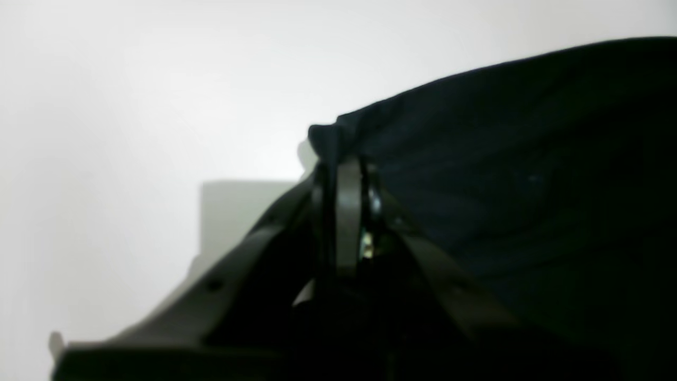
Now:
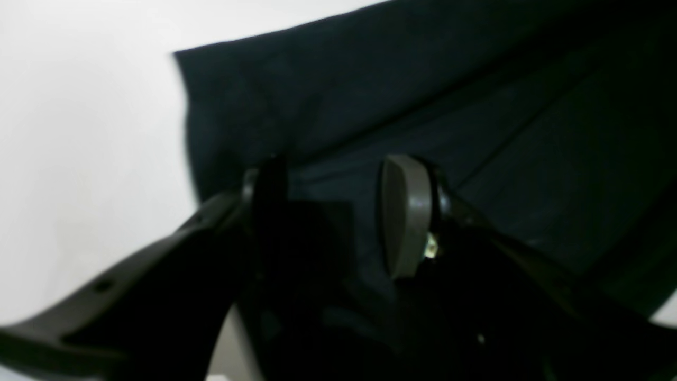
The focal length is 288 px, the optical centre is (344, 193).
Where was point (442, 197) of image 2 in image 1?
on the gripper
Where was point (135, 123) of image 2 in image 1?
out of view
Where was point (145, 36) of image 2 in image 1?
out of view
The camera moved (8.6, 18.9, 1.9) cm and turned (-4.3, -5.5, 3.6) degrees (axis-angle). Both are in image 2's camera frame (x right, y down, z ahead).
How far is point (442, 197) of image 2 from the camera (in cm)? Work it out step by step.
In image 1: it moves with the camera, so can't triangulate
Depth by eye: about 8.7 cm
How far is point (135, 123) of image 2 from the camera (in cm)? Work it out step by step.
In image 1: out of view, so can't triangulate
Depth by eye: about 12.7 cm
